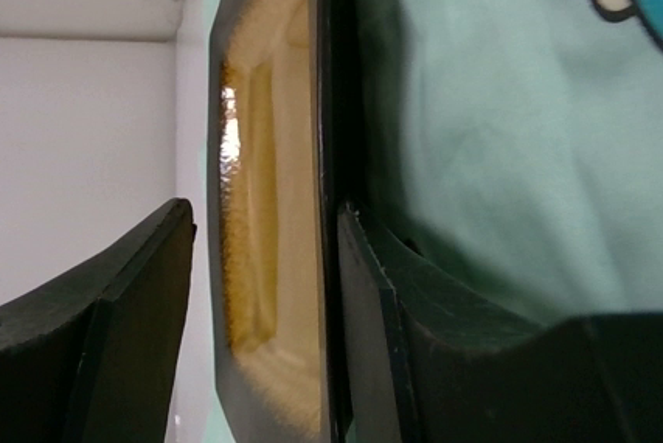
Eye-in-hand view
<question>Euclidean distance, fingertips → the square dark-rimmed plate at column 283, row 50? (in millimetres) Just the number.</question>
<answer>75</answer>
